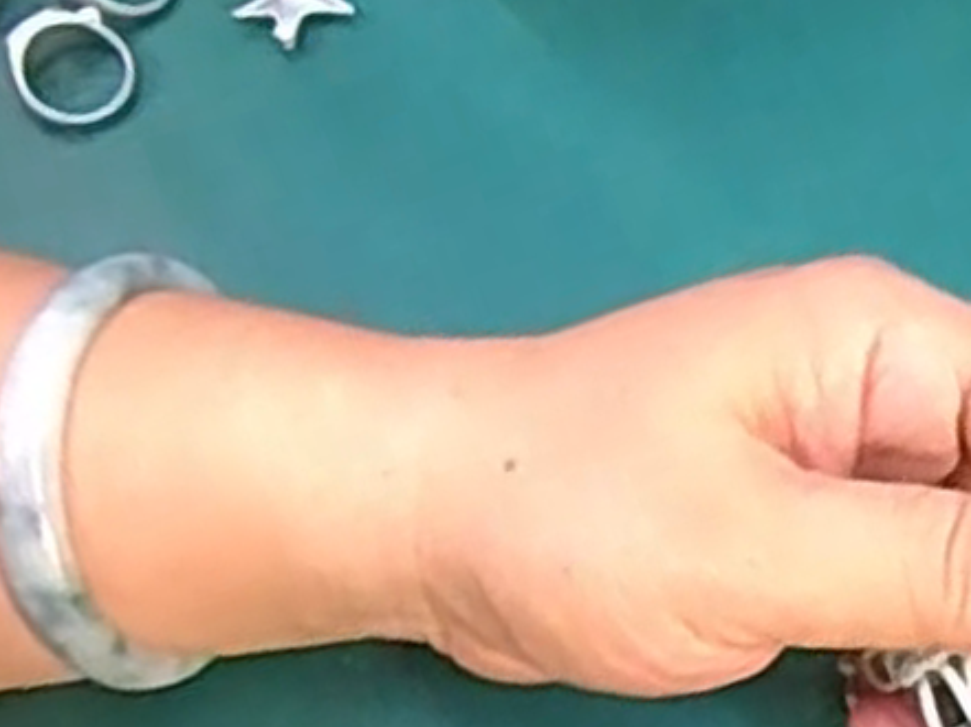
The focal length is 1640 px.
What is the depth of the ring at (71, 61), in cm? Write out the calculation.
Endpoints: (8, 69), (138, 69)
True size ≈ 2.7 cm
Apparent size = 138 - 8 = 130 px
Depth = focal length · true size / apparent size = 1640 · 2.7 / 130 = 34.1 cm
